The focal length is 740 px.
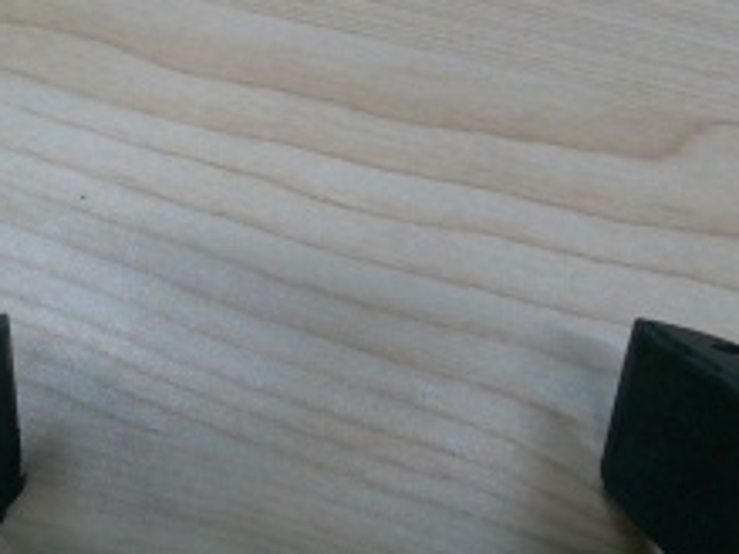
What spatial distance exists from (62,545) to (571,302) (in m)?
0.08

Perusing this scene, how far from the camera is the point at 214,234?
0.12m

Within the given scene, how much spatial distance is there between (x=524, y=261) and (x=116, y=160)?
69 mm

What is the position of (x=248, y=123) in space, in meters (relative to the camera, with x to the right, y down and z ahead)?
(-0.022, -0.027, 0.130)

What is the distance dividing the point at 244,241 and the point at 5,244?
0.04 m

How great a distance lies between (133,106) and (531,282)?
0.07 metres

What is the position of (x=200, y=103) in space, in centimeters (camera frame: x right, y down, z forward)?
(-3.1, -3.1, 13.1)

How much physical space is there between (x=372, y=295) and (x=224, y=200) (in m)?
0.03

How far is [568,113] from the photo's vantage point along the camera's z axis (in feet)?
0.46

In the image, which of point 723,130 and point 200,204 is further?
point 723,130

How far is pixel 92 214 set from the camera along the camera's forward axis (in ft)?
0.38

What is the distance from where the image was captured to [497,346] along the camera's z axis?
0.373 ft

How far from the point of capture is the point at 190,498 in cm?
9.5

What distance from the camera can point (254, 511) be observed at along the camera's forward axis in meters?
0.10

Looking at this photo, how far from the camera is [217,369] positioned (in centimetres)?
10.5

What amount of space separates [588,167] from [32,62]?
102 mm

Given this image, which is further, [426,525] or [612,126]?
[612,126]

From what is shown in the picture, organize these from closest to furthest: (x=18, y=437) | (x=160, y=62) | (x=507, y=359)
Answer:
(x=18, y=437)
(x=507, y=359)
(x=160, y=62)

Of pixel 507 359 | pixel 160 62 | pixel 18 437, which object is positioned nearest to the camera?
pixel 18 437

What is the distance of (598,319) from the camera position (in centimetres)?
11.9

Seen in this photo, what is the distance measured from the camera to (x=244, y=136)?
0.421ft

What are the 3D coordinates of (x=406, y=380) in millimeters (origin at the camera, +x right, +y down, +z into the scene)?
(5, 15, 109)

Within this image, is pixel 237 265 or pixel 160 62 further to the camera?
pixel 160 62
